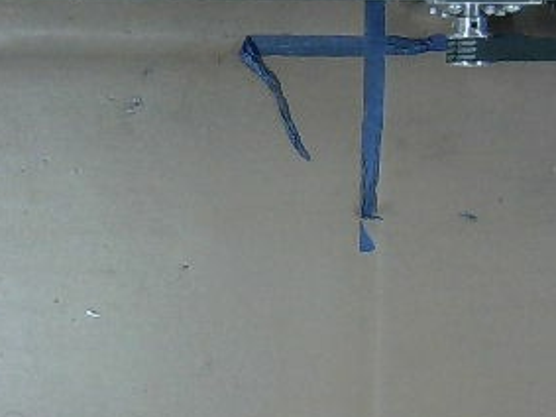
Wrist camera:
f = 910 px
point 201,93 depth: 0.453 m.
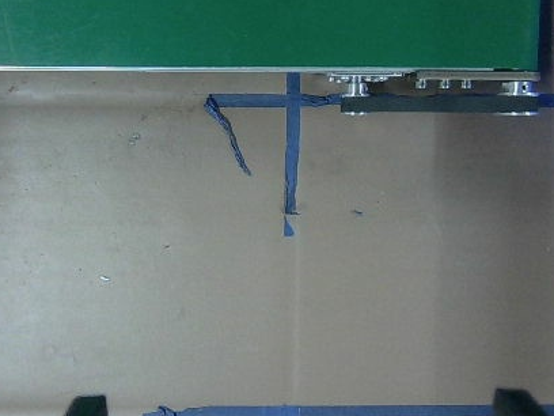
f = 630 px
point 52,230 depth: 0.468 m.
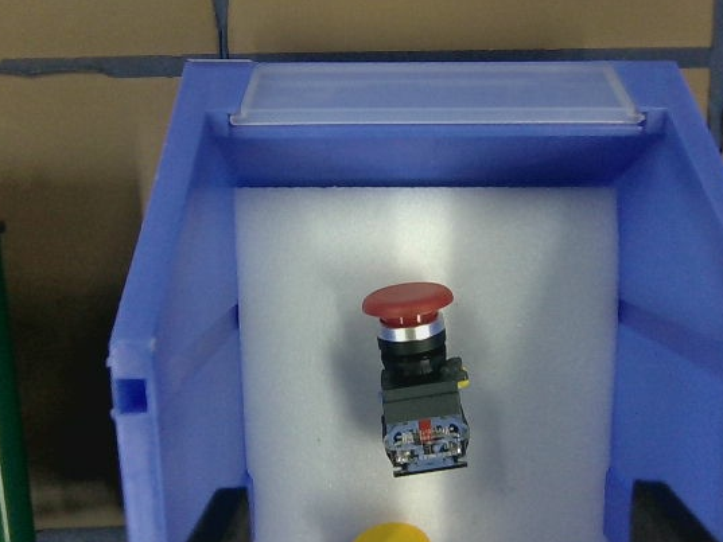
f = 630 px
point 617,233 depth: 0.278 m.
